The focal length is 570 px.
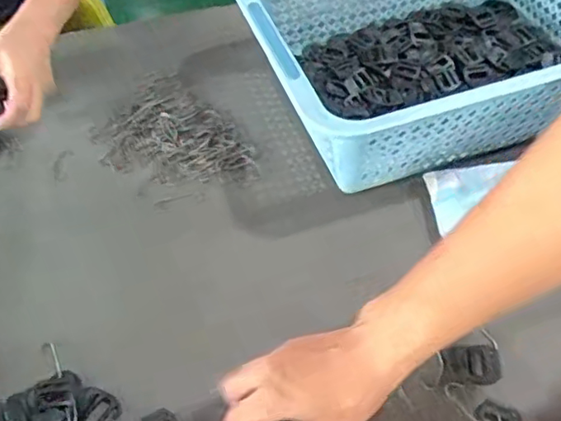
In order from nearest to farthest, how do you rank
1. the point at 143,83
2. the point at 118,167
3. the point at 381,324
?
the point at 381,324
the point at 118,167
the point at 143,83

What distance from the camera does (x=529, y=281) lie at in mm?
321

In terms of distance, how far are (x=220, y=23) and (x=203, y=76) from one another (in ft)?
0.320

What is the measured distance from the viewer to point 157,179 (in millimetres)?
585

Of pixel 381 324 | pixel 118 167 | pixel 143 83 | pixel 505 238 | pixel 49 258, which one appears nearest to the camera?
pixel 505 238

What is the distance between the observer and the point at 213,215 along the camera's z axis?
1.829 feet

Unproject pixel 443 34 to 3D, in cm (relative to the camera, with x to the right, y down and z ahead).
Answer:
(19.3, -20.9, 69.2)

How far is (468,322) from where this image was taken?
1.092ft

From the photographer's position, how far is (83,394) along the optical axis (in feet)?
1.462

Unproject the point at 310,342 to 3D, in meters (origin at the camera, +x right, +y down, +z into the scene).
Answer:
(0.020, 0.088, 0.382)

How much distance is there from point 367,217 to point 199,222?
0.533 feet

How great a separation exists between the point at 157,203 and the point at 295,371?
0.865 ft

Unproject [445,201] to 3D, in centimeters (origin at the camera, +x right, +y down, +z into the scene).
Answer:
(14.9, -0.8, 52.6)

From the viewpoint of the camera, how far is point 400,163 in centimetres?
54.3

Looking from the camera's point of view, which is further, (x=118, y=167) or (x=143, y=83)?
(x=143, y=83)

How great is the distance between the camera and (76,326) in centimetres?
48.2

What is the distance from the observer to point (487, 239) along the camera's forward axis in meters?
0.324

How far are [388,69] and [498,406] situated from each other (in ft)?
1.269

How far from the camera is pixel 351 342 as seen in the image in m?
0.360

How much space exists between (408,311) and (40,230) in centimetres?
37.2

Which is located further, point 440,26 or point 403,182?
point 440,26

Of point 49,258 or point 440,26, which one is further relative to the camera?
point 440,26

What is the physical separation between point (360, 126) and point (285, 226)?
0.456ft
